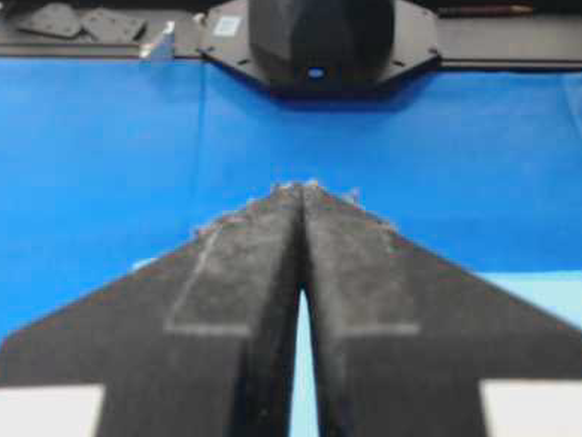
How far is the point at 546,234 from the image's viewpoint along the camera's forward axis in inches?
25.17

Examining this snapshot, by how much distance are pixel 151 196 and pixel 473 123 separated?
0.863 feet

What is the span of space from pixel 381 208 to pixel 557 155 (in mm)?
154

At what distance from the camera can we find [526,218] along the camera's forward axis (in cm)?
65.4

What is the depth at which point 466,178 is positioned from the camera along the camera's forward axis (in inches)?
27.40

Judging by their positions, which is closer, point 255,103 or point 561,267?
point 561,267

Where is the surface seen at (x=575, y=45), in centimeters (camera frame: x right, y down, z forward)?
(26.0, -15.8, 87.5)

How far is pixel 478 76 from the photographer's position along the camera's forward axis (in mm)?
827

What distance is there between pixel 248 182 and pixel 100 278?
0.450ft

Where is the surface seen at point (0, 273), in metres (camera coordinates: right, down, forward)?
(-0.180, 0.034, 0.607)

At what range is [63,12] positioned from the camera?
925mm

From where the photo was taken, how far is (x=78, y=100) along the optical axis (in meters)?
0.792

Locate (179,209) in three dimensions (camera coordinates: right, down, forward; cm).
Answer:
(-7.6, -0.6, 66.2)

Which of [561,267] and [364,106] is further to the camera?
[364,106]

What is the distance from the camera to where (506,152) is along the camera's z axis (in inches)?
28.49

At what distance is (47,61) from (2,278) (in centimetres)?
30.2

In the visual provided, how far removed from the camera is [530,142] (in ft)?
2.415

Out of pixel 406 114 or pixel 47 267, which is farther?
pixel 406 114

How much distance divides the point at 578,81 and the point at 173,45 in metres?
0.357

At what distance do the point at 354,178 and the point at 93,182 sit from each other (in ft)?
0.610

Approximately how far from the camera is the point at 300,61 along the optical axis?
2.542 feet
